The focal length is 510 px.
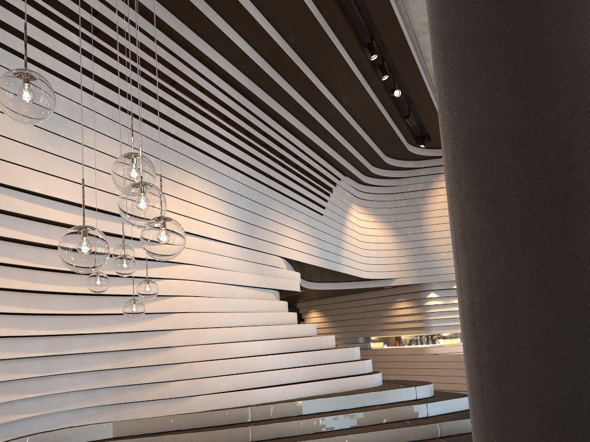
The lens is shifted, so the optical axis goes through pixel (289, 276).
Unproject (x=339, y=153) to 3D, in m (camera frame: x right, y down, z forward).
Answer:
(1.07, -2.60, 10.77)

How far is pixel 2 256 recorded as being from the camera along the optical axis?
382cm

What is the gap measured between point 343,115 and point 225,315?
5.07 m

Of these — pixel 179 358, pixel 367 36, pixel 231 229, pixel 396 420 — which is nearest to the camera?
pixel 179 358

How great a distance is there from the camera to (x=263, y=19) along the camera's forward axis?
21.4 feet

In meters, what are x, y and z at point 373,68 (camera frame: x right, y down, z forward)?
(1.42, -3.50, 8.54)

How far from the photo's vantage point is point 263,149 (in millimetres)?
7798

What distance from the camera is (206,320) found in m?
5.75

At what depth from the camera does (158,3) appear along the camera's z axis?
559cm

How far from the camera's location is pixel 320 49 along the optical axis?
743 cm

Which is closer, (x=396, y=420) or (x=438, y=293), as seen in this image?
(x=396, y=420)

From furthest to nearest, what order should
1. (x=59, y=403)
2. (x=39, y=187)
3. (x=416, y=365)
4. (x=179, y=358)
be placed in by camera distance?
1. (x=416, y=365)
2. (x=179, y=358)
3. (x=59, y=403)
4. (x=39, y=187)

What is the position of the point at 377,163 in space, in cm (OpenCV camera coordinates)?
(210, -270, 1213)

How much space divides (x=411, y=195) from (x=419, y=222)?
0.71 metres

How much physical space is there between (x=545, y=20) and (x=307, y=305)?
16.0 meters

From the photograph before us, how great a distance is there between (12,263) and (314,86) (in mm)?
5750

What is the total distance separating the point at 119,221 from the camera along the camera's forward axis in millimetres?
4785

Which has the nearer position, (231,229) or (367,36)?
(231,229)

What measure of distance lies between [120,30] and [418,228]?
9088 millimetres

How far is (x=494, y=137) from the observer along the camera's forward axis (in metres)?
0.66

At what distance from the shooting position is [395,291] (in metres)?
13.5

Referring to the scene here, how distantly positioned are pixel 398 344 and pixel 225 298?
30.1 ft

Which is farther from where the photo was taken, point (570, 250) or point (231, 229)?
point (231, 229)
